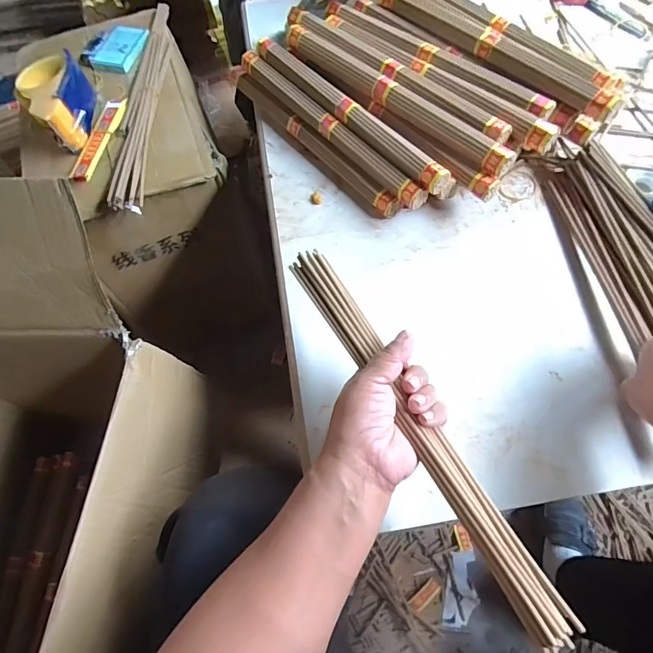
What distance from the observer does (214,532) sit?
0.322 metres

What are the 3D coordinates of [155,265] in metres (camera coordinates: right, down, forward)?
(-0.277, -0.098, 0.697)

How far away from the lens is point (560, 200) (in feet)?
1.560

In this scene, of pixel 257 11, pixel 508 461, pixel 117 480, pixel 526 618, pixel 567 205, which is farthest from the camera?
pixel 257 11

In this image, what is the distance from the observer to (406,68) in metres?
0.485

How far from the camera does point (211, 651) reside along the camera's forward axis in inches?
9.87

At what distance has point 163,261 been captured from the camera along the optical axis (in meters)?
0.694

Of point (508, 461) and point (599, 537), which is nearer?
point (508, 461)

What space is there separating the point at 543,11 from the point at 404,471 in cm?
71.7

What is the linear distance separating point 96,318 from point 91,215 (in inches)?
7.91

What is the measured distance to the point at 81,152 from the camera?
0.574 metres

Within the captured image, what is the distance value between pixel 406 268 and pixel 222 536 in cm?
30.4

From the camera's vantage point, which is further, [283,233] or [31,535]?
[31,535]

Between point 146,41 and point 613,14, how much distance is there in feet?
2.316

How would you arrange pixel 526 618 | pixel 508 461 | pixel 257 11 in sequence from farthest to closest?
pixel 257 11 > pixel 508 461 > pixel 526 618

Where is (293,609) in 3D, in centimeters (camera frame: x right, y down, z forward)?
(-2.0, 17.3, 26.4)

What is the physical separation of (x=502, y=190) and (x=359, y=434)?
1.161 ft

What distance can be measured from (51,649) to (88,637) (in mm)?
31

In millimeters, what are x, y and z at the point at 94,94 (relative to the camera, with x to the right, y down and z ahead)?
(-346, -345, 642)

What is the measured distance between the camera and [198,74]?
117.4 centimetres

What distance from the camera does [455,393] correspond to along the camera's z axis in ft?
1.287

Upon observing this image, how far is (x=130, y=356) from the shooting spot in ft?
1.451
